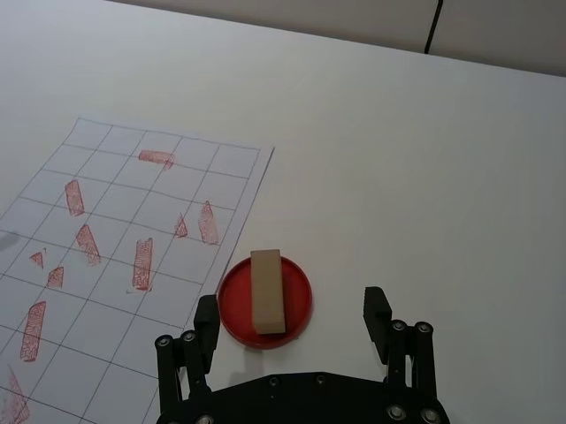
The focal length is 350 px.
true length of the block near 268,306 ... 5 centimetres
